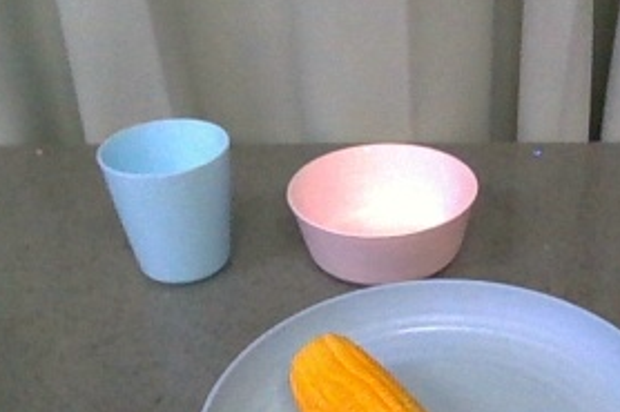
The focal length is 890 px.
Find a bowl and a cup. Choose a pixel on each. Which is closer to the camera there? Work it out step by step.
Bowl: at (382, 210), depth ≈ 61.3 cm
Cup: at (170, 210), depth ≈ 51.7 cm
Comparison: 51.7 < 61.3
Closer: cup
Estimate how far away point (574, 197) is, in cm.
65.2
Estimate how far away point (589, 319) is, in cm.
46.5
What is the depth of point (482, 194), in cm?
65.5
